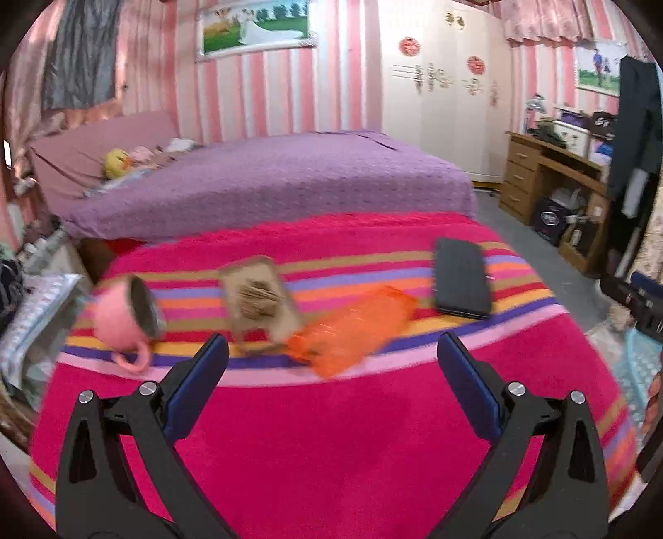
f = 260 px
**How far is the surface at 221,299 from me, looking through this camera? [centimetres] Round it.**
29 centimetres.

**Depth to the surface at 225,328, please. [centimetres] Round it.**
26 centimetres.

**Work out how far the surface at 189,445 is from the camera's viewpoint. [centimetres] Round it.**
15 centimetres.

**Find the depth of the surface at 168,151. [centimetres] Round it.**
197 centimetres.

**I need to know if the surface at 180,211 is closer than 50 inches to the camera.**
Yes.

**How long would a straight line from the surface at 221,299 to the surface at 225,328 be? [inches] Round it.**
2 inches.

